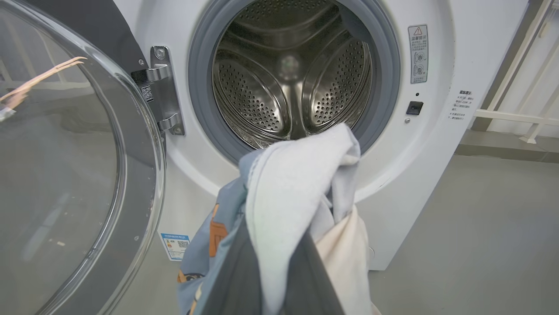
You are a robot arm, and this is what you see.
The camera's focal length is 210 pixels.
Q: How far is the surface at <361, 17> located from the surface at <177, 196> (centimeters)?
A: ~41.8cm.
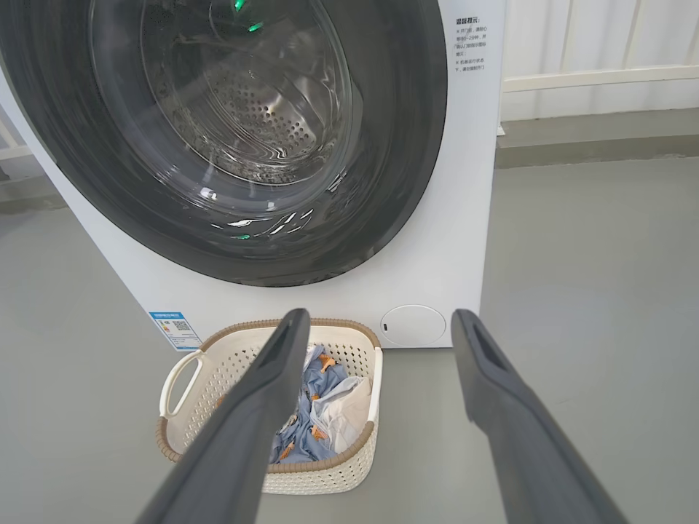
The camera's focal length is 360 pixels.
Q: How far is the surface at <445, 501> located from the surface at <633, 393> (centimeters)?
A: ~31.3cm.
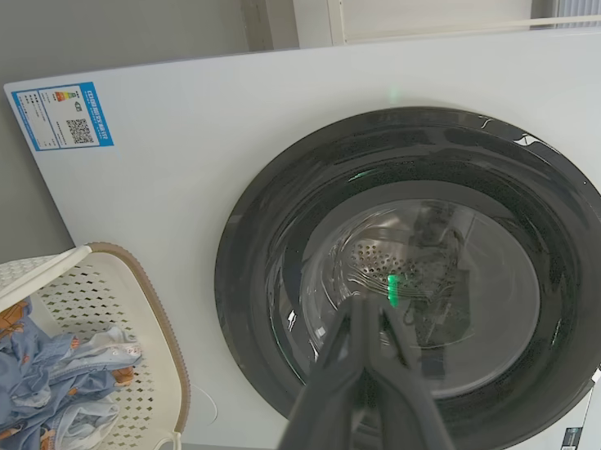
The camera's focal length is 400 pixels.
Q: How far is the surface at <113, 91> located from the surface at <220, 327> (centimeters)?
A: ~27.5cm.
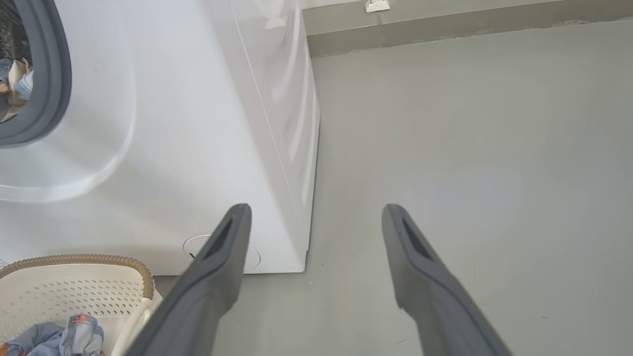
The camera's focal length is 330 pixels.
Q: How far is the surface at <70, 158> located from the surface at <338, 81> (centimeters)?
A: ~65.1cm.
